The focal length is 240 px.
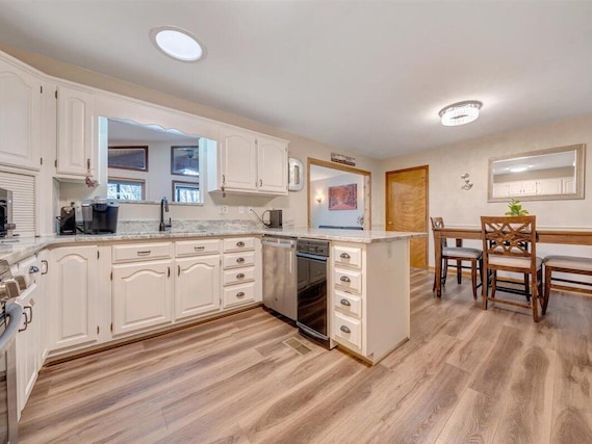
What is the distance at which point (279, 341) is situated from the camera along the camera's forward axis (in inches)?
77.2

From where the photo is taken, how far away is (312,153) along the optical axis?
13.0ft

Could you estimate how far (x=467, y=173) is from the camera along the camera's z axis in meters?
3.89

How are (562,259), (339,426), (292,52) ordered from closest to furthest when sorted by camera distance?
(339,426) < (292,52) < (562,259)

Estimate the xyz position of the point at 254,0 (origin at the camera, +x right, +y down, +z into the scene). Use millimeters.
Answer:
(-242, -1323, 1461)

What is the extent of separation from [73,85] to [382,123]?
3181 millimetres

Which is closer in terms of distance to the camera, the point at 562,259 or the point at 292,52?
the point at 292,52

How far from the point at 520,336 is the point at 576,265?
0.93 metres

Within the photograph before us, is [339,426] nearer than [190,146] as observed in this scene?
Yes

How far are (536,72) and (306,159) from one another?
2.70m

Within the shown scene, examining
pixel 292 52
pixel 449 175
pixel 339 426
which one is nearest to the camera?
pixel 339 426

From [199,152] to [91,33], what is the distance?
120 cm

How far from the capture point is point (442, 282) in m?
3.23

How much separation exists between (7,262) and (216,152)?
6.55 feet

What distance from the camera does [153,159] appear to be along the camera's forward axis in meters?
2.53

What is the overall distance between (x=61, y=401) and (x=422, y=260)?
4.87 meters

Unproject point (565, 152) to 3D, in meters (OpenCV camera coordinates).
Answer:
(3.58, -0.92, 3.04)

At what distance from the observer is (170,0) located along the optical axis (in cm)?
150

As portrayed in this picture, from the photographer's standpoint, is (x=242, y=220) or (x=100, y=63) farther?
(x=242, y=220)

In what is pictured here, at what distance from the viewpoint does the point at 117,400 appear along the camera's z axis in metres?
1.37

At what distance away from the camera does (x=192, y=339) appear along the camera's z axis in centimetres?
202

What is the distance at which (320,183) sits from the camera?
25.8 feet

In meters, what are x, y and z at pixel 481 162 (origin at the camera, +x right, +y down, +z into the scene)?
(2.99, -0.95, 3.75)
